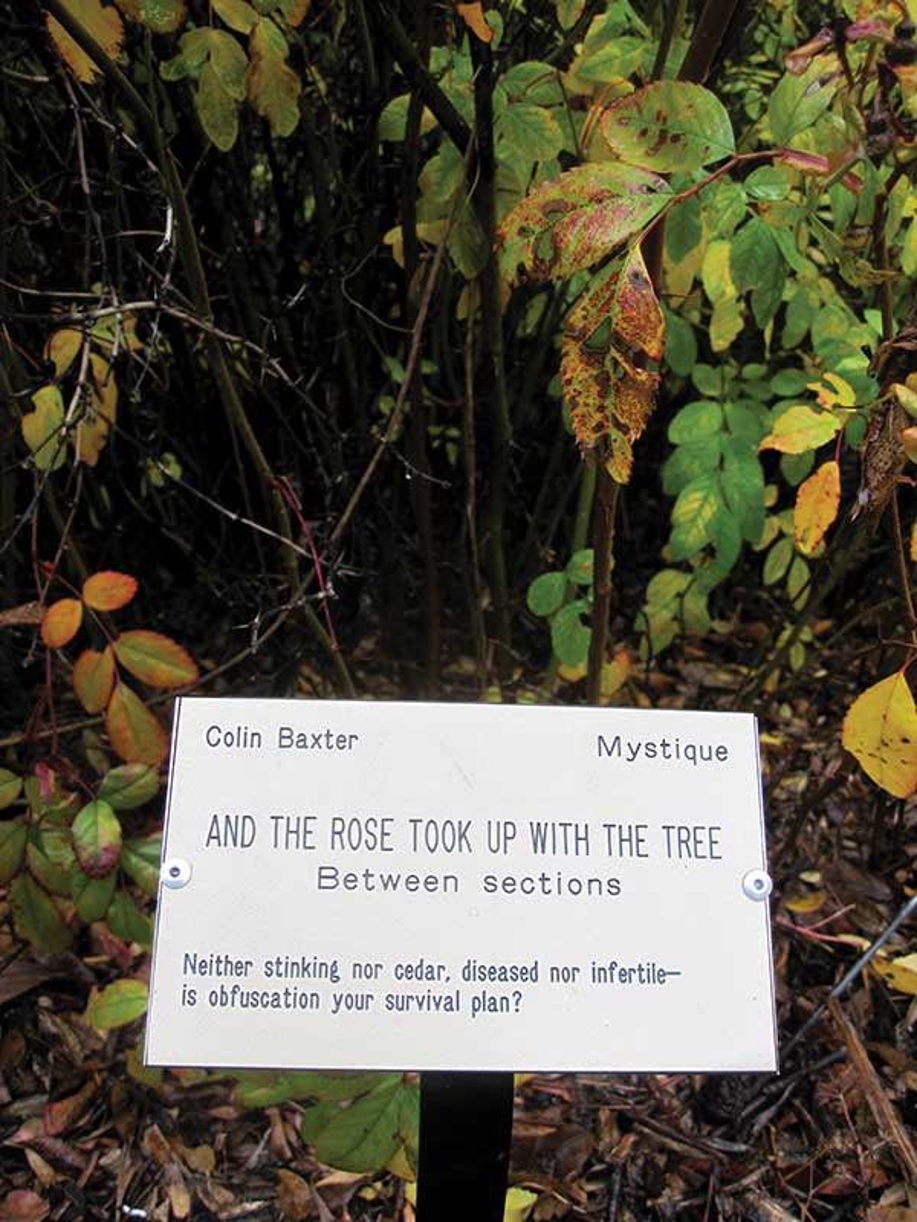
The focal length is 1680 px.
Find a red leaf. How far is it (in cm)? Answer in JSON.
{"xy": [135, 729], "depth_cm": 58.7}
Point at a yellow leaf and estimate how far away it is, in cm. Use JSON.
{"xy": [272, 80], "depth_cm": 55.8}
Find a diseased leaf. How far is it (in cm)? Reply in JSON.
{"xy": [580, 219], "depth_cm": 44.9}
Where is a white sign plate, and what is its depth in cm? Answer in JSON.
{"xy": [463, 891], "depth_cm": 47.6}
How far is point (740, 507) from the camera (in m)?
0.662
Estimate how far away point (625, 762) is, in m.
0.485
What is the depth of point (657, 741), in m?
0.486
